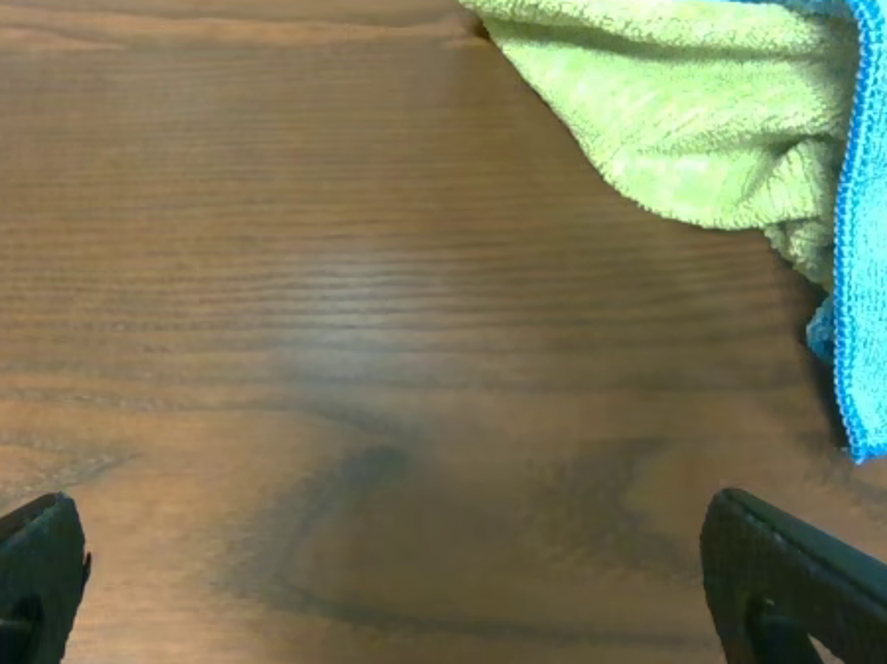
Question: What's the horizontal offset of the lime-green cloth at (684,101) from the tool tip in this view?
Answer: Right by 10.3cm

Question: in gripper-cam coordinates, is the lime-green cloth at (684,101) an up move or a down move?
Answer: Up

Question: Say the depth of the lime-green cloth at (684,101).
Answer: 21.9cm

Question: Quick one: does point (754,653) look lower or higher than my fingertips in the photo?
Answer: Lower

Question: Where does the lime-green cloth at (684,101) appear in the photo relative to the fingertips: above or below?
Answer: Above

